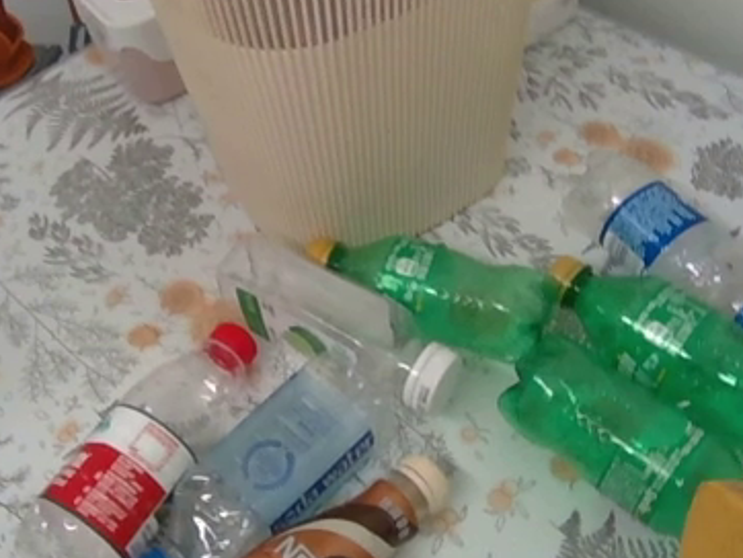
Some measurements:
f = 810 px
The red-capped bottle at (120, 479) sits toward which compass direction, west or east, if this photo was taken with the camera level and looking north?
west
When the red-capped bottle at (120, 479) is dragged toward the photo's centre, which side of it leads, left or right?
right
